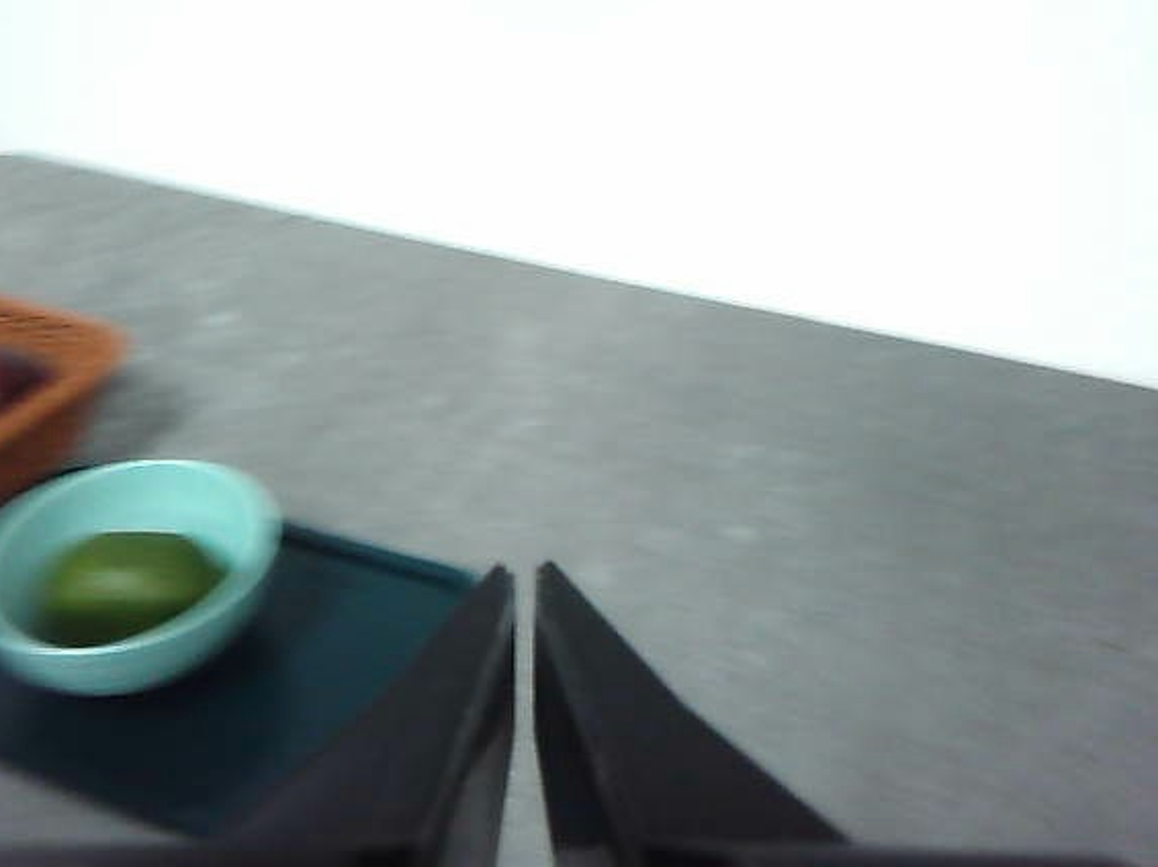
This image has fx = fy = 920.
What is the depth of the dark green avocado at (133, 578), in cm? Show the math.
True span ~ 7.9 cm
Edge pixels: (33, 620), (201, 550)
Span in pixels = sqrt((201 - 33)**2 + (620 - 550)**2) = 182 px
Distance = focal length * true span / span in pixels = 920 * 7.9 / 182 = 39.9 cm
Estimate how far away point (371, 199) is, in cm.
80.6
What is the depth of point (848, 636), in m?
0.453
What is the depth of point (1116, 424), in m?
0.618
